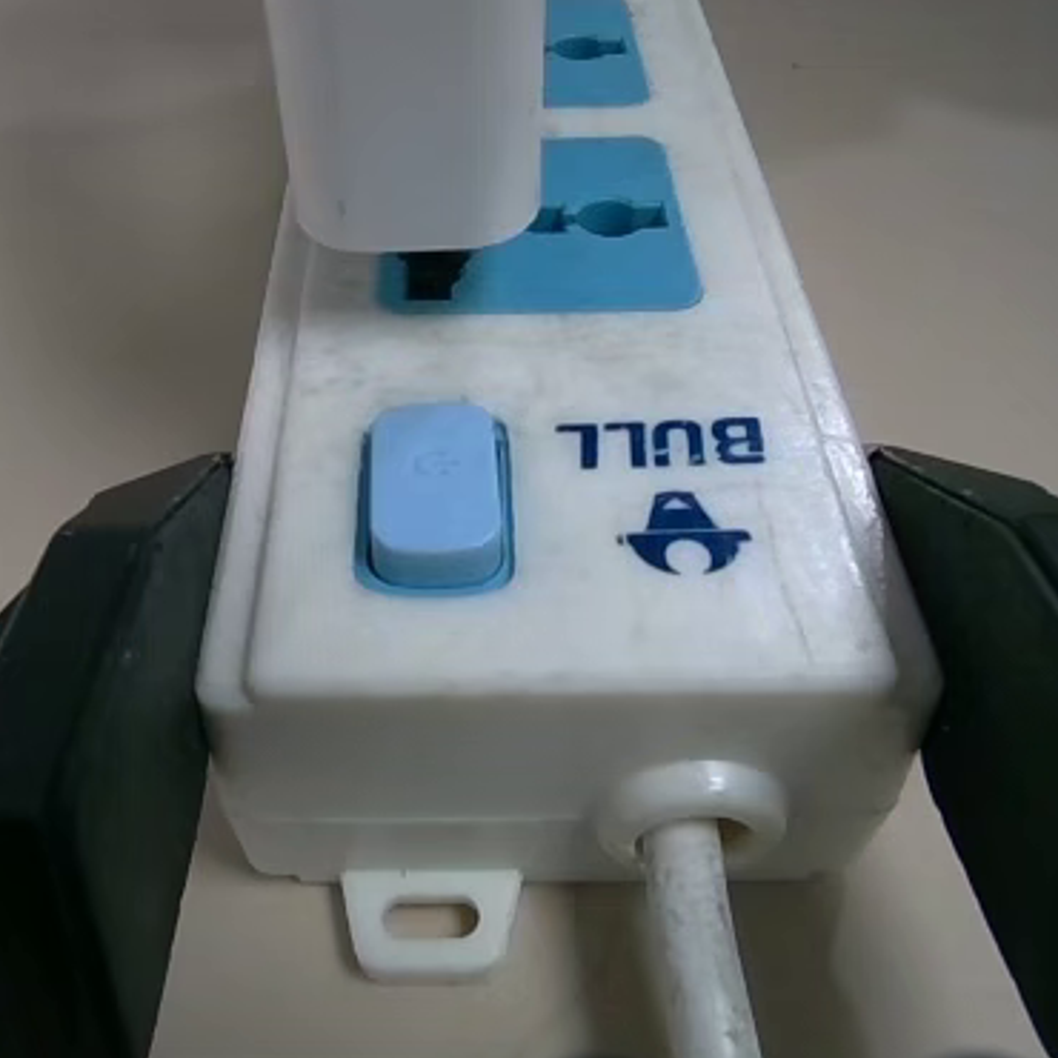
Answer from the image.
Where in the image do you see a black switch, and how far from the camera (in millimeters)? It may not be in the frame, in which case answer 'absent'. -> absent
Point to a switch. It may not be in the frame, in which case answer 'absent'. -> (x=438, y=490)
